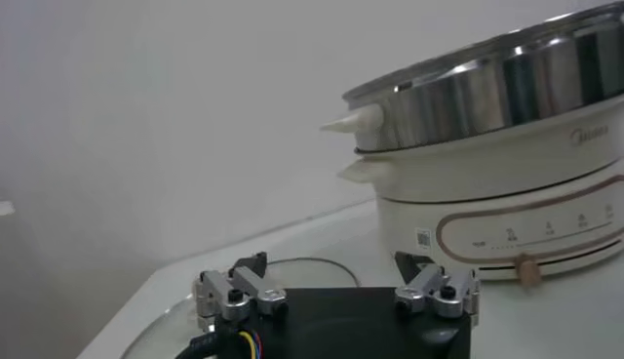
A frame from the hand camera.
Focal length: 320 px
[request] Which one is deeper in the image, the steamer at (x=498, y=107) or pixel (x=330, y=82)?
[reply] The more distant is pixel (x=330, y=82).
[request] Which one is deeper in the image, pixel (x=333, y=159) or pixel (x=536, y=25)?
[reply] The more distant is pixel (x=333, y=159).
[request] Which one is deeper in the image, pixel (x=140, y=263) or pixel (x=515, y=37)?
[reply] The more distant is pixel (x=140, y=263).
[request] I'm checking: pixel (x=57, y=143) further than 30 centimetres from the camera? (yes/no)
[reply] yes
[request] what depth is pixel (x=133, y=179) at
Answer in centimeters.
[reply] Around 65.9 centimetres.
